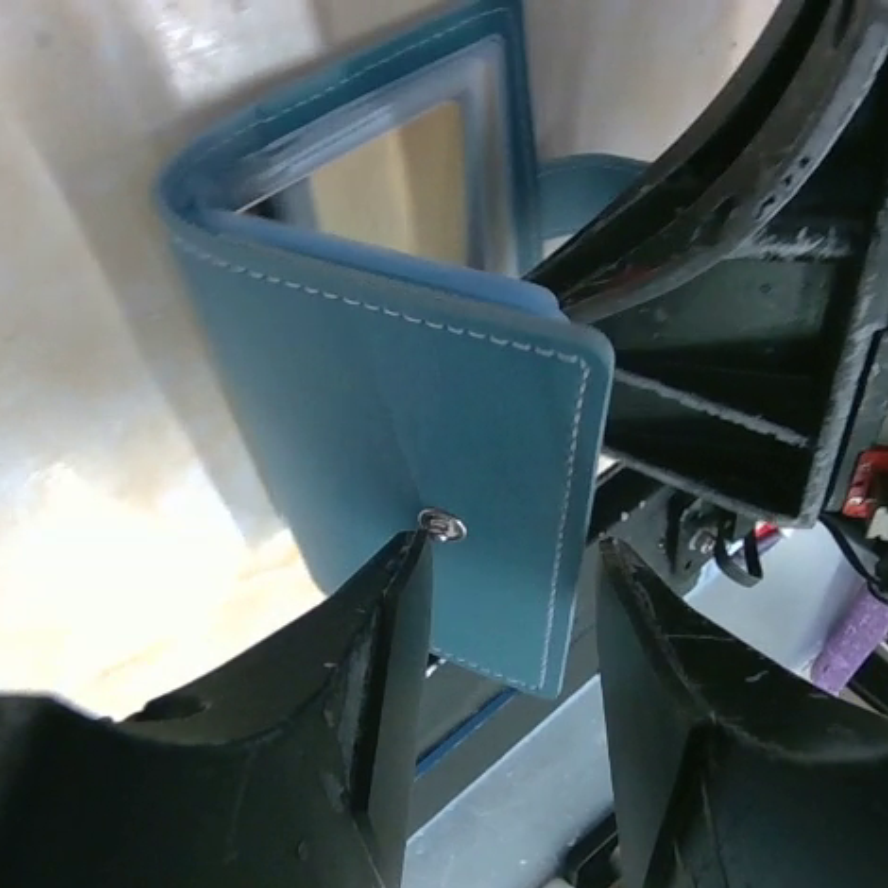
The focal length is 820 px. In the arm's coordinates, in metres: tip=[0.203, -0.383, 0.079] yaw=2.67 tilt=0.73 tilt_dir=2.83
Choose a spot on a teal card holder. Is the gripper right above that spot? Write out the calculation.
Teal card holder: at (393, 416)
Going straight down, the gripper lands at: (508, 559)
Error right in the image ~ -0.010 m
Error up in the image ~ 0.028 m
Image right, in the arm's axes = (cos(yaw), sin(yaw)) = (cos(2.67), sin(2.67)) = (-0.891, 0.454)
Image up, in the arm's axes = (-sin(yaw), cos(yaw)) = (-0.454, -0.891)
Move = error right * image right + error up * image up = -0.010 * (-0.891, 0.454) + 0.028 * (-0.454, -0.891) = (-0.004, -0.029) m
Goal = tip + move = (0.203, -0.383) + (-0.004, -0.029) = (0.199, -0.412) m
Distance to move = sqrt((-0.004)**2 + (-0.029)**2) = 0.029 m
Lined up (within 0.02 m)? 0.029 >= 0.02, so no
